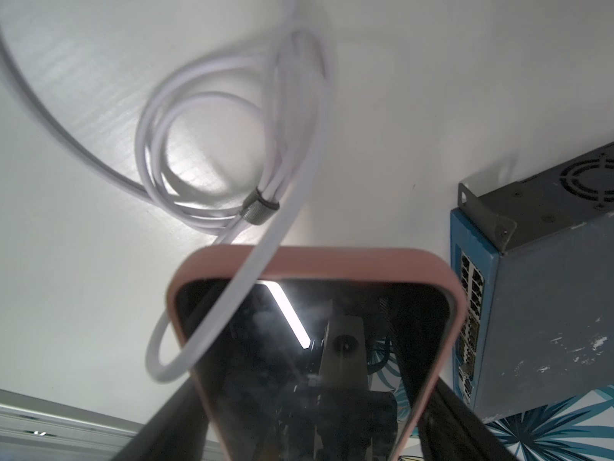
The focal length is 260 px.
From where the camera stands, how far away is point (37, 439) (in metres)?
0.283

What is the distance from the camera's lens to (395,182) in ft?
0.512

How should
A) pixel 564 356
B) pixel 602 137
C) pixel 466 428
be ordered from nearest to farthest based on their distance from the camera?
pixel 466 428 < pixel 602 137 < pixel 564 356

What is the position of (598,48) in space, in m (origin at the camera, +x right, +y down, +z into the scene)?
(0.146, -0.086, 0.125)

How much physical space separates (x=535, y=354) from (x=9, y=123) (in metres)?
0.419

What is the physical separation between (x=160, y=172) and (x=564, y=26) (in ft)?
0.667

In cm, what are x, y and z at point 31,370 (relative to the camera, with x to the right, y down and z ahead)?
(-22.1, 10.5, 21.1)

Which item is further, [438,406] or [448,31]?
[448,31]

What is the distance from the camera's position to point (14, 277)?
0.507ft

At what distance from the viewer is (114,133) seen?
0.117 metres

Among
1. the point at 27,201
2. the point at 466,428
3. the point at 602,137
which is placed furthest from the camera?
the point at 602,137

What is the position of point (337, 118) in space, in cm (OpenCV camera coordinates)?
(1.5, -5.2, 12.8)

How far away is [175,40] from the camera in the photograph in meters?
0.100

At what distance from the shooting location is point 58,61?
9.8cm

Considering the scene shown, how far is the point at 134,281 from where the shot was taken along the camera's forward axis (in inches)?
6.77

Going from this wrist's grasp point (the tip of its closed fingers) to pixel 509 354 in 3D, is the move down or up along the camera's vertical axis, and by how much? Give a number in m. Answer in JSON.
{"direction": "down", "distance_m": 0.062}

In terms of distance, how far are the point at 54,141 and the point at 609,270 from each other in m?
0.336

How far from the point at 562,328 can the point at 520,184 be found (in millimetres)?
158

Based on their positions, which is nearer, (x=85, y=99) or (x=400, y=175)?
(x=85, y=99)

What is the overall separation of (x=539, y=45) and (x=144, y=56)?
177 millimetres

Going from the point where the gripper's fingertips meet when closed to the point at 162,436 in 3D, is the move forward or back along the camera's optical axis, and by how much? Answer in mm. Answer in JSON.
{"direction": "back", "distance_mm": 30}

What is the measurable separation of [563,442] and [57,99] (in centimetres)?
95.2

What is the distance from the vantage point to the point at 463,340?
0.268m

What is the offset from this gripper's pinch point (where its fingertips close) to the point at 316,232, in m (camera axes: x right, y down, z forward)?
(0.005, -0.049, 0.075)

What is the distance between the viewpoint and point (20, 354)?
0.197 metres

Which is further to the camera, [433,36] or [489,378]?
[489,378]

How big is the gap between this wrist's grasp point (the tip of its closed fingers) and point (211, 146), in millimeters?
105
